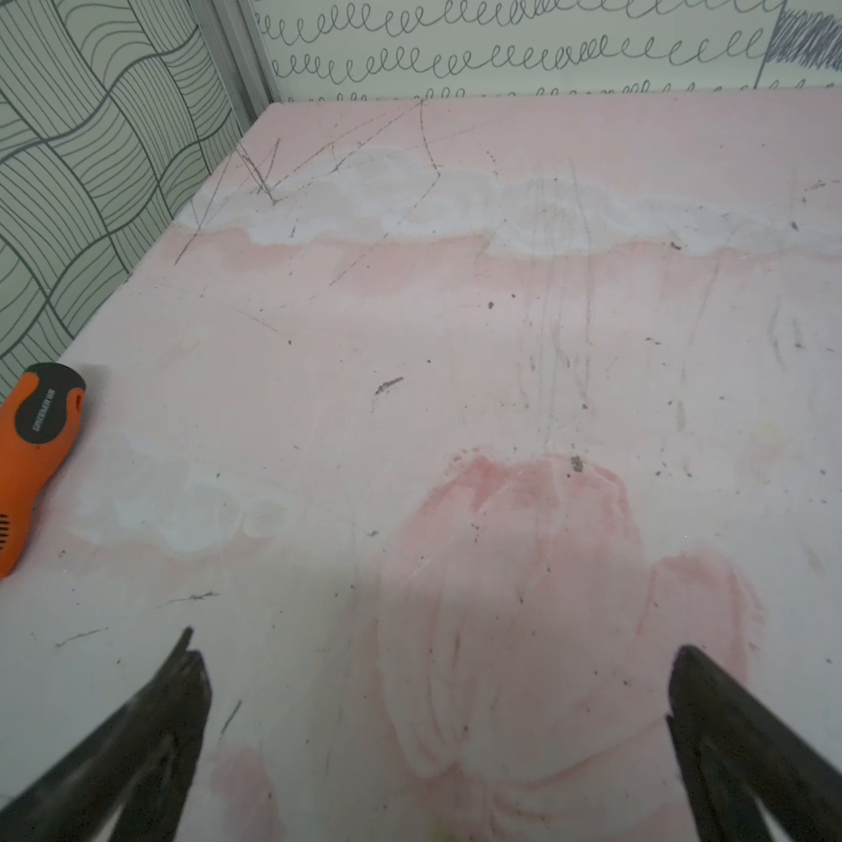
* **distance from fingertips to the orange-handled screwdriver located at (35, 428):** 19 centimetres.
